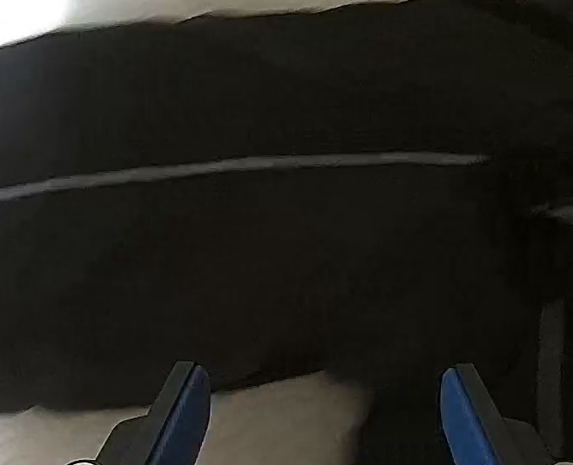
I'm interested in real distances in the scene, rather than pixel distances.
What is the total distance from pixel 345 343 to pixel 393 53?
0.16 m

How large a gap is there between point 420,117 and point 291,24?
0.09 m

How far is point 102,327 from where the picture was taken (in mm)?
195

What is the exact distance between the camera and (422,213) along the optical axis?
0.746ft

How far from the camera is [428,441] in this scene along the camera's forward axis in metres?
0.19

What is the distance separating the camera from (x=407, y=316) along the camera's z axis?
0.21 m

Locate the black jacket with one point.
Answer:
[105,218]

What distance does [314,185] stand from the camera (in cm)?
22.8

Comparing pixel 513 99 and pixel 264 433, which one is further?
pixel 513 99

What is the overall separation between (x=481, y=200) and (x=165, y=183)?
5.66 inches

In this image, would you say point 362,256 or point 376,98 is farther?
point 376,98

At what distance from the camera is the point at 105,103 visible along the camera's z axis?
239 millimetres

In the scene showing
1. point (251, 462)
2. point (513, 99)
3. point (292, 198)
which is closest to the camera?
point (251, 462)

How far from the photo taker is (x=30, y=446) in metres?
0.18

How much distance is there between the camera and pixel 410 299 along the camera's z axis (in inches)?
8.25

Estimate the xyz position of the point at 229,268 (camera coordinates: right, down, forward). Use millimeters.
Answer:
(-23, 14, 208)

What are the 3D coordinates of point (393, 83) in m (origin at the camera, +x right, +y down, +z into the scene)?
(0.055, -0.078, 0.261)

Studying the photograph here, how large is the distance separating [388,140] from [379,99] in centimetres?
2.7
